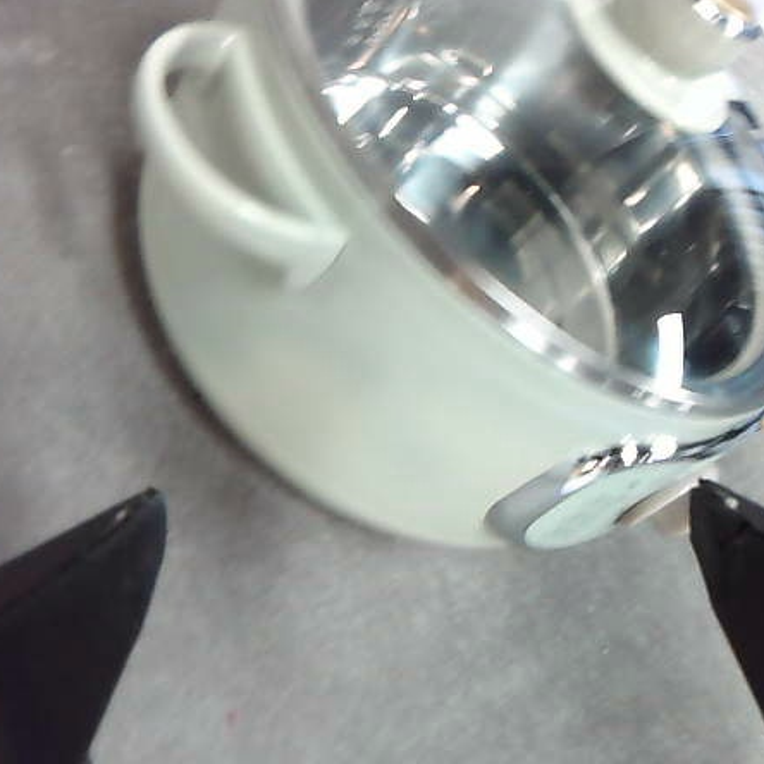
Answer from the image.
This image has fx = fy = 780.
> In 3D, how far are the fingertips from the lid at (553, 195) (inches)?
11.4 inches from the fingertips.
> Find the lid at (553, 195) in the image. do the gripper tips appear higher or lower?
In the image, the gripper tips appear lower than the lid at (553, 195).
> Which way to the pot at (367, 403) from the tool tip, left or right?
Going by the photo, left.
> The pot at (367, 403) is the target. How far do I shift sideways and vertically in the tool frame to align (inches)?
It's 0.7 inches to the left and 0.9 inches down.
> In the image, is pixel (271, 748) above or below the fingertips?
Pixel (271, 748) appears below the fingertips in the image.
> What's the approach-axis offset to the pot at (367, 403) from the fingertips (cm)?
9.5 centimetres or so.
